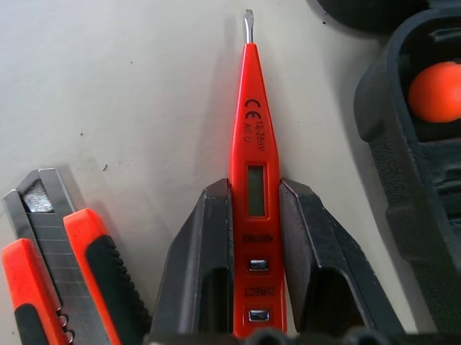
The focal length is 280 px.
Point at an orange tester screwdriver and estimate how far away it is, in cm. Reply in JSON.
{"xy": [254, 143], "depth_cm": 9.1}
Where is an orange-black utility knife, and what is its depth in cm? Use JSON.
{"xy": [65, 281], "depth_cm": 8.5}
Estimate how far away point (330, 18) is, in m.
0.114
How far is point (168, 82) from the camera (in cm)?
10.5
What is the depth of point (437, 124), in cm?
10.2
